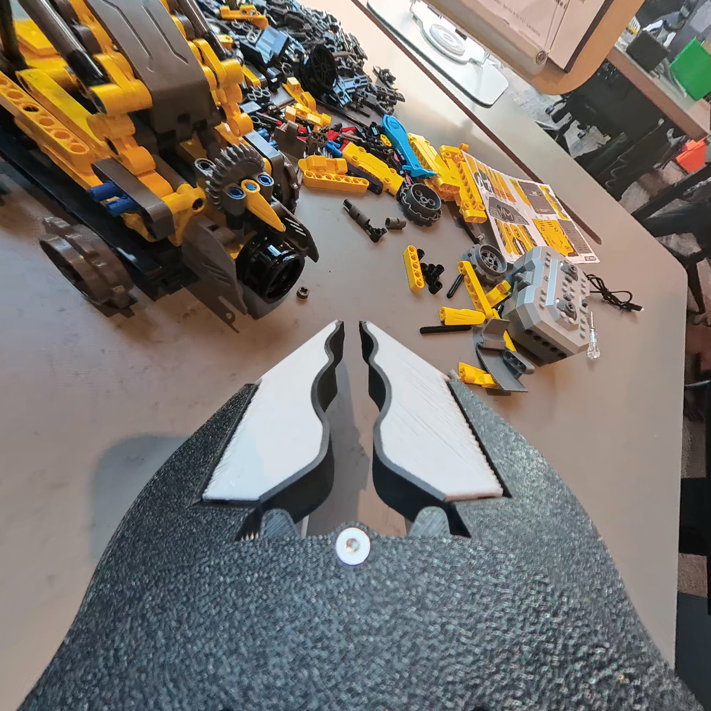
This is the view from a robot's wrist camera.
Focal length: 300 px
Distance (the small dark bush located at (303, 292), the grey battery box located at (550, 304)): 18 centimeters
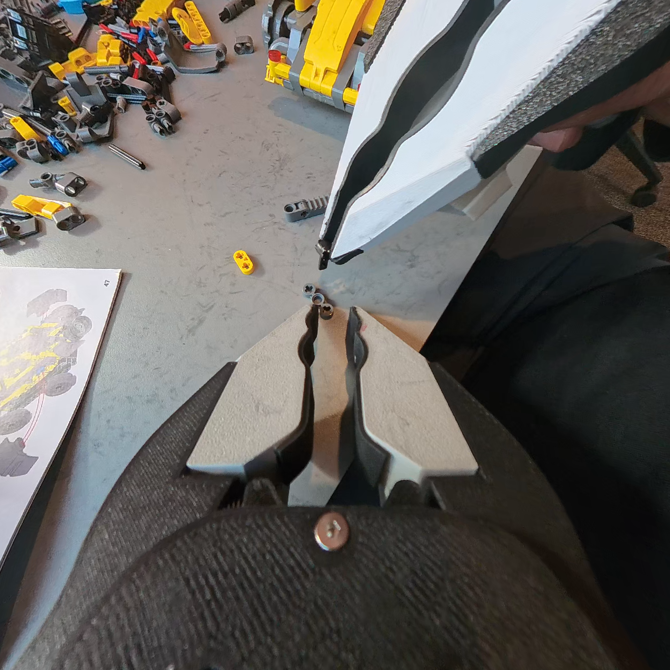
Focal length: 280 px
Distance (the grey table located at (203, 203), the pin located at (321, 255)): 11 centimeters
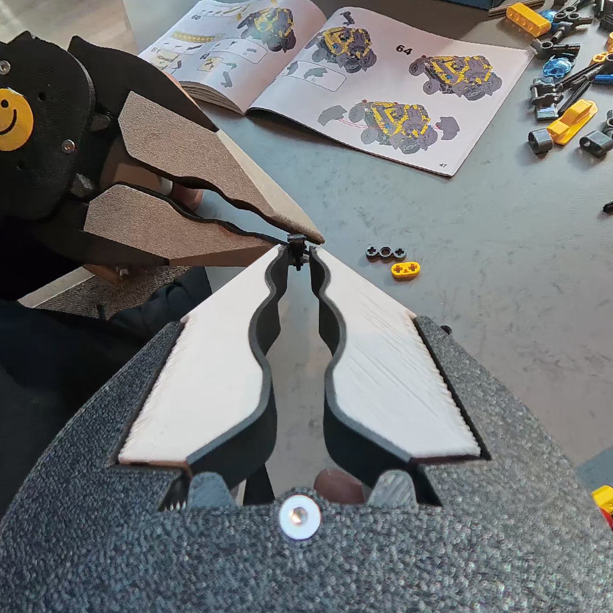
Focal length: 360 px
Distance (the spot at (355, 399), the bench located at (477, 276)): 15 centimeters
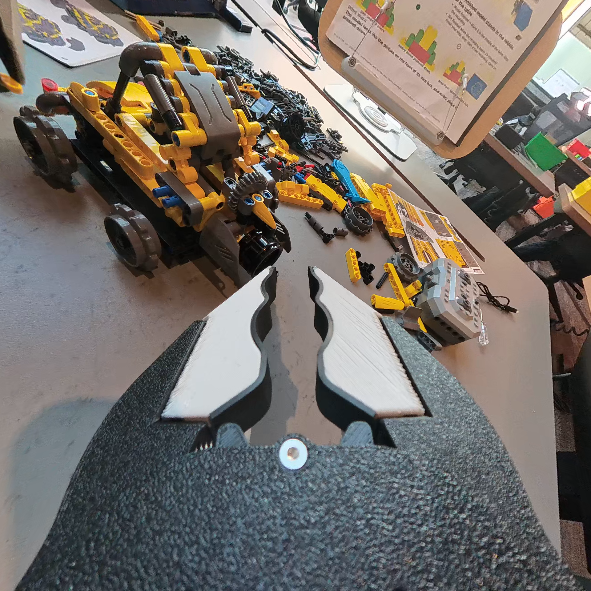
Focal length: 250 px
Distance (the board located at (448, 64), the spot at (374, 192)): 28 centimeters
